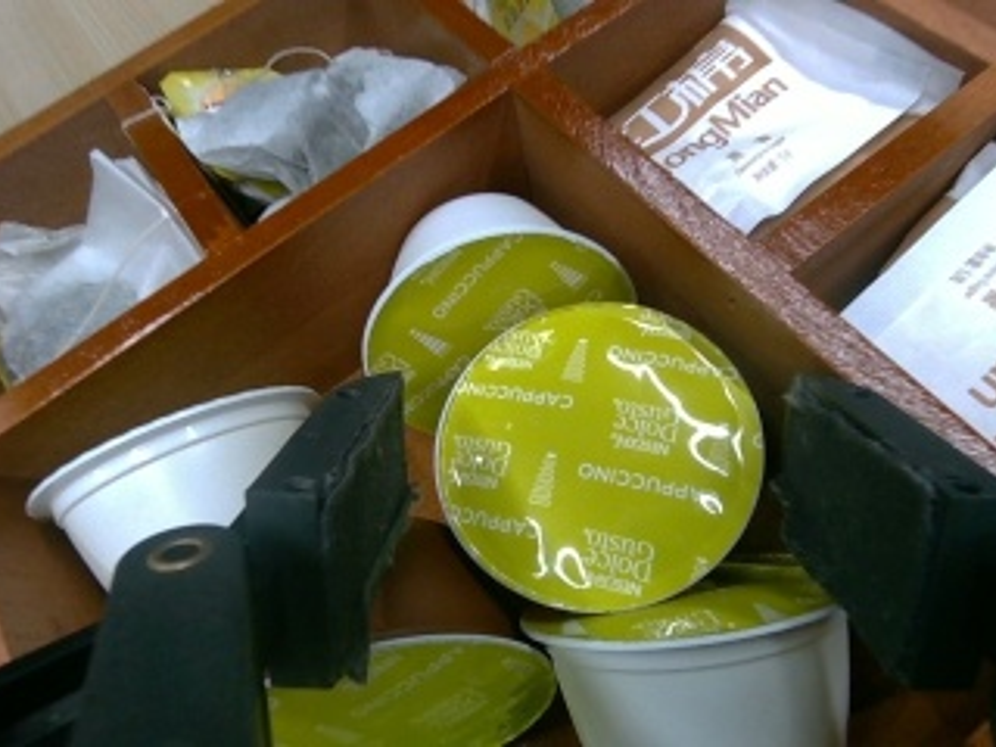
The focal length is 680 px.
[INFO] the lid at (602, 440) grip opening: 51 mm.
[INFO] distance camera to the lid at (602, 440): 108 mm.
